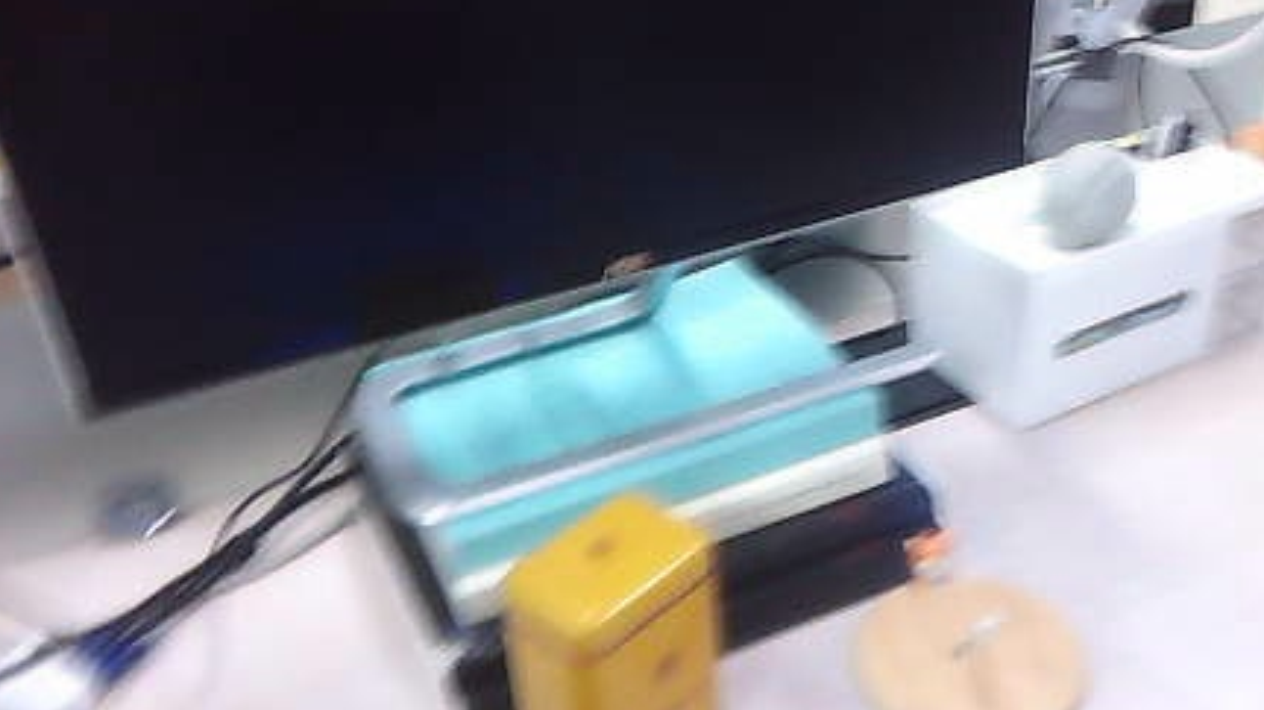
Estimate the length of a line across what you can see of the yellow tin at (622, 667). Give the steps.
True span ≈ 9.2 cm
Edge pixels: (515, 679), (717, 658)
Span in pixels = √((717 - 515)² + (679 - 658)²) = 203 px
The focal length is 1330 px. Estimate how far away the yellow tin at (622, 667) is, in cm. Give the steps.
Depth = focal length · true span / span in pixels = 1330 · 9.2 / 203 = 60.3 cm
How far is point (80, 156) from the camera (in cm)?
55.1
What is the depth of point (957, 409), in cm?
89.7
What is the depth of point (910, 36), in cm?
71.2
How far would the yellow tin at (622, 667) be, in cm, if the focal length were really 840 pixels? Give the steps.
Depth = focal length · true span / span in pixels = 840 · 9.2 / 203 = 38.1 cm
